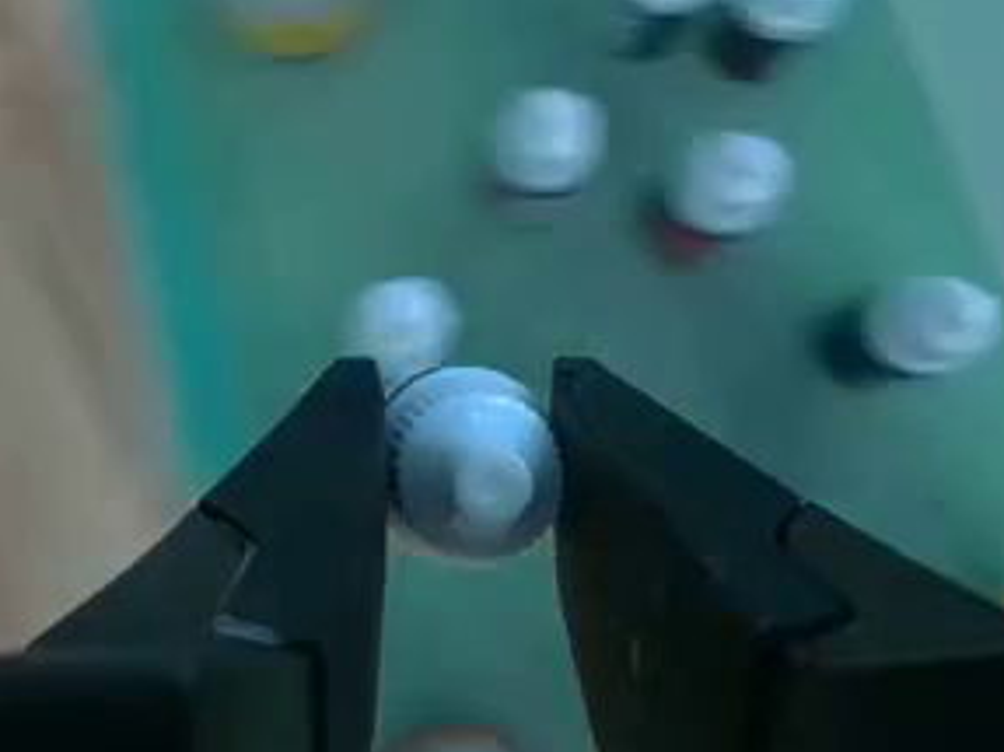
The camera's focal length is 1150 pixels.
### Going by the picture, should the white cap @ (739, 169) be shifted left or right to make it less off-centre?
left

### Going by the picture, should the white cap @ (739, 169) be shifted right or left to make it more off-centre?
right

